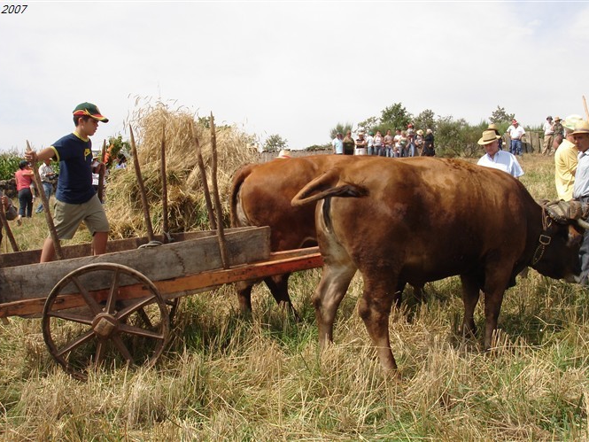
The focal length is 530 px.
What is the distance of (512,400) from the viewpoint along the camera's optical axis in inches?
137

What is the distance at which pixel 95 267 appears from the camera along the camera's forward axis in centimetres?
410

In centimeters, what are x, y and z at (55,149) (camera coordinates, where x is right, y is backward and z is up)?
(-210, -466, 63)

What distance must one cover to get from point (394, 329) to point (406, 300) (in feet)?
3.44

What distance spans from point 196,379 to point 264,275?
3.50ft

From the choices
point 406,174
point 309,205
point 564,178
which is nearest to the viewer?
point 406,174

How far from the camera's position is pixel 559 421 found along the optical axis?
3.42 meters

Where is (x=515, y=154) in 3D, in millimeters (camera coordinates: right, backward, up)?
(9123, -22093, 2737)

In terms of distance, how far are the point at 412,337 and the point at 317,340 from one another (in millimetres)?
852

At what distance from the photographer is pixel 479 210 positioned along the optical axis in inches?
170

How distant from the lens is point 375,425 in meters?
3.40

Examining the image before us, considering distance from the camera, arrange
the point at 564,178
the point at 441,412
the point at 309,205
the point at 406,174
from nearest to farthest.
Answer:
1. the point at 441,412
2. the point at 406,174
3. the point at 309,205
4. the point at 564,178

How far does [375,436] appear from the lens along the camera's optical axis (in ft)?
10.8

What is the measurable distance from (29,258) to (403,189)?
361 centimetres

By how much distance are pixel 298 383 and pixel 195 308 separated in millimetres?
1810

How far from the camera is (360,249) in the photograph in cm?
396

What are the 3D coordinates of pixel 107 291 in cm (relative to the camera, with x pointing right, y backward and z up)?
(-152, -433, -58)

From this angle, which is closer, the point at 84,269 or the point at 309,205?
the point at 84,269

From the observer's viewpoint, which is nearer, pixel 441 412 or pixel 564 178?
pixel 441 412

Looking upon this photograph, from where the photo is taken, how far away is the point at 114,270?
13.6 feet

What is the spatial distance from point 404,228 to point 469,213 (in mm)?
660

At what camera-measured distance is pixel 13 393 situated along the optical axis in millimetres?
3991

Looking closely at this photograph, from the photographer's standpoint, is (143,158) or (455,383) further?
(143,158)
